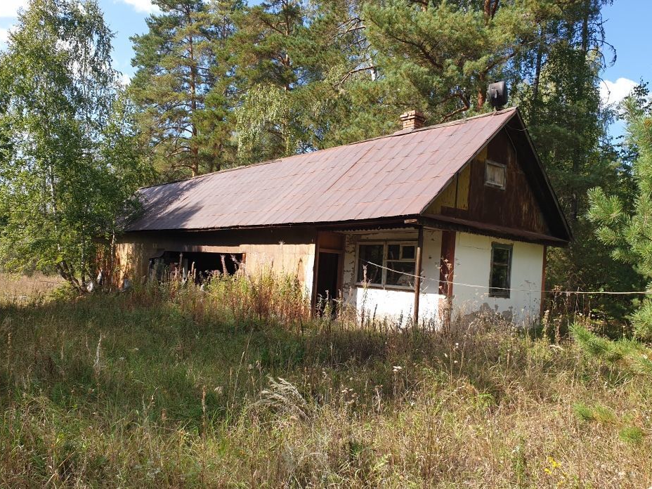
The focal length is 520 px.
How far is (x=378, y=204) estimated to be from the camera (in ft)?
36.3

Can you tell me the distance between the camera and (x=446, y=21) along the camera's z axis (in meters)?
17.5

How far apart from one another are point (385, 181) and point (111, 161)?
9.22 metres

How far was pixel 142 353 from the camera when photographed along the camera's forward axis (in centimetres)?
730

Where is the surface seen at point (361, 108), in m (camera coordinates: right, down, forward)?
(1.50, -5.74, 21.88)

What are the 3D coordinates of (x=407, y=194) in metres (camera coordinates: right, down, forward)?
(1.71, -1.04, 10.85)

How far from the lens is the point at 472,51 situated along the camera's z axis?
18.0 m

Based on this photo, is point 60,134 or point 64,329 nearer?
point 64,329

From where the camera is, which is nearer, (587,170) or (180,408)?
(180,408)

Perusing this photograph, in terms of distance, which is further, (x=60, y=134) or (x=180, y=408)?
(x=60, y=134)

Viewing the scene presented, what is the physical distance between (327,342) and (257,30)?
79.2 ft

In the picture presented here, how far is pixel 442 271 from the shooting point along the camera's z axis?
11.5 m

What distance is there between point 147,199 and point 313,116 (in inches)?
338

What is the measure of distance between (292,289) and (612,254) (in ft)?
25.7

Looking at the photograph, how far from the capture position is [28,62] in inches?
636

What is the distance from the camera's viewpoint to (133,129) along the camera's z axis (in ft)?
54.9

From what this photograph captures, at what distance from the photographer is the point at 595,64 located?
815 inches

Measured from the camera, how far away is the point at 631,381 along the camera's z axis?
624 centimetres

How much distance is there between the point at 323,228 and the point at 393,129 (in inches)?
348

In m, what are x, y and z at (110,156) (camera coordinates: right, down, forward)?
(-6.80, -2.78, 16.28)

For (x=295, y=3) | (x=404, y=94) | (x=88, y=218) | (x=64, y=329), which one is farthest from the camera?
(x=295, y=3)

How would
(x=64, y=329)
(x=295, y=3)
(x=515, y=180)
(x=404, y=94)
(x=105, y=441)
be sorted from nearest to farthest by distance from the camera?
(x=105, y=441) → (x=64, y=329) → (x=515, y=180) → (x=404, y=94) → (x=295, y=3)

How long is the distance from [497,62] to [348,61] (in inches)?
326
